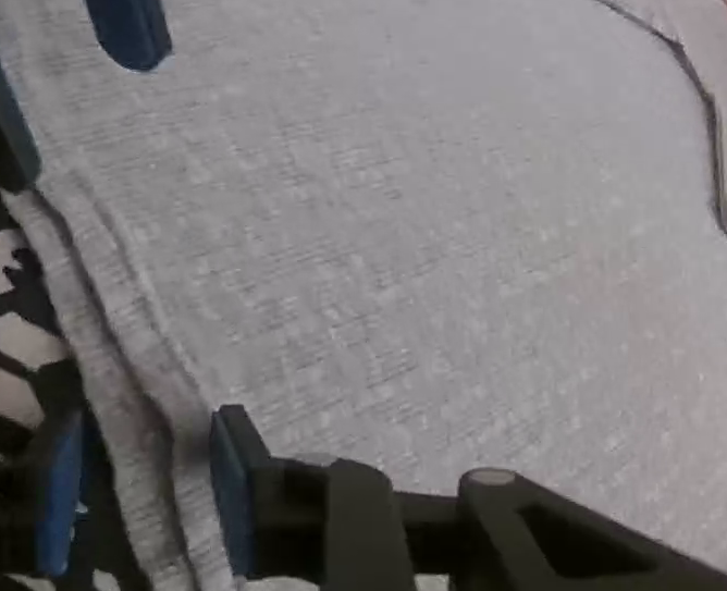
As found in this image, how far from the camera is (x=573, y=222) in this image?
27.0 centimetres

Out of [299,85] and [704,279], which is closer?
[299,85]

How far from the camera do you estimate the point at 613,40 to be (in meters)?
0.327

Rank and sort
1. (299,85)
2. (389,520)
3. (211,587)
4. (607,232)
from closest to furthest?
1. (389,520)
2. (211,587)
3. (299,85)
4. (607,232)

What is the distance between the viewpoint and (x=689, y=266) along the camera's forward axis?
30.0cm

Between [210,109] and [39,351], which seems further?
[210,109]

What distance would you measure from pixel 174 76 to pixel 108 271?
6.1 cm

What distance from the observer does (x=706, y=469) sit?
10.56 inches

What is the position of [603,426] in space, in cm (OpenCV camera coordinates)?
(7.8, 4.1, 24.7)

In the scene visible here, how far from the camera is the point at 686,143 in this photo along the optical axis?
1.082 feet

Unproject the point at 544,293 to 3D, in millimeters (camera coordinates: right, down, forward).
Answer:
(58, 0, 251)

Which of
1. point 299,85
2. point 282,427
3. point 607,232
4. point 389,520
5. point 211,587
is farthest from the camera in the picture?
point 607,232

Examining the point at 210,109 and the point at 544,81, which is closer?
the point at 210,109

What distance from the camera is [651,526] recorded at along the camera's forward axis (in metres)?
0.245

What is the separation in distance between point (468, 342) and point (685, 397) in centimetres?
10.1

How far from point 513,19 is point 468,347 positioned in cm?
13.8

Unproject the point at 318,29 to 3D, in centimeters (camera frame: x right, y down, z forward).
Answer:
(-1.2, -8.1, 24.1)

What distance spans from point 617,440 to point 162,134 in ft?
0.550

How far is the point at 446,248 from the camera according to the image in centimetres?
23.6

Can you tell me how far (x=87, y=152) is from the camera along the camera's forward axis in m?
0.187

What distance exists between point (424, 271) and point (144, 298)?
0.270 feet

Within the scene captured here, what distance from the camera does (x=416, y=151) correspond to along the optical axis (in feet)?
0.797

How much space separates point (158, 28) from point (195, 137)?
43mm
